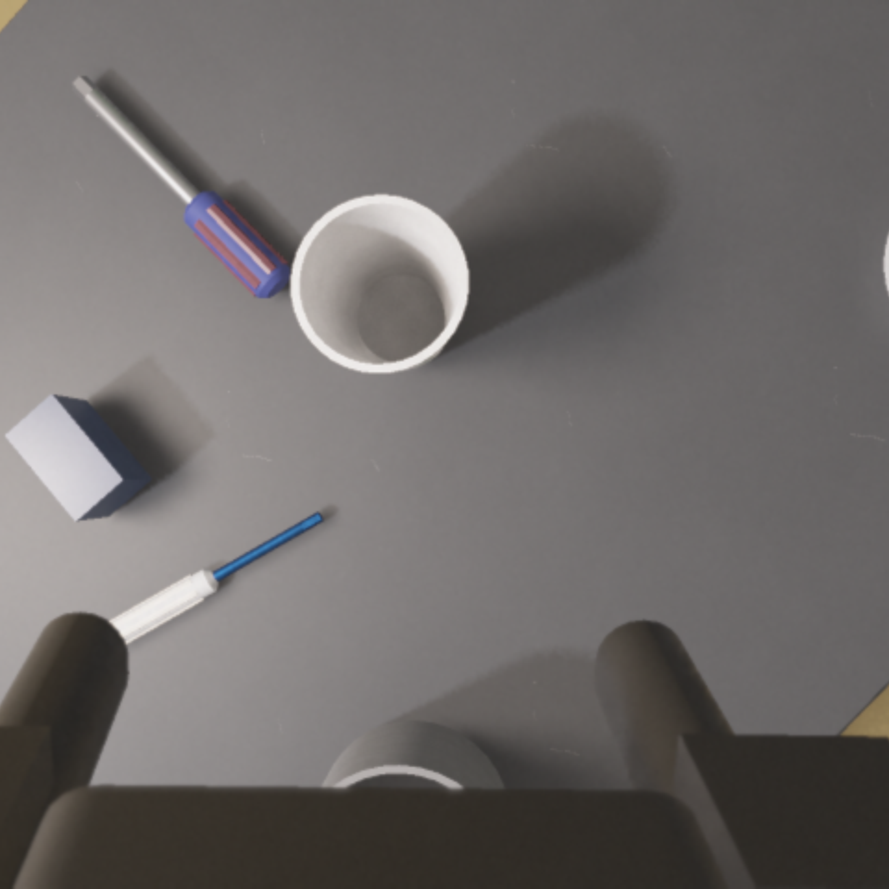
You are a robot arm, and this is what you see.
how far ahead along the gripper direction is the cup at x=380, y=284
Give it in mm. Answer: 392
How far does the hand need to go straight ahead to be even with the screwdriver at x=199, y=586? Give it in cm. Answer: 34.7
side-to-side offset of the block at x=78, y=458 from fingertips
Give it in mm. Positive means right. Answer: -127
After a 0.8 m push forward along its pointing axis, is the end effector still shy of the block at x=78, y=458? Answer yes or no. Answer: no
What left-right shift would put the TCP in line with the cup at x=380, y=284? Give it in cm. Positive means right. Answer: 1.0
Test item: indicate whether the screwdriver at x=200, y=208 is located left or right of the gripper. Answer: left
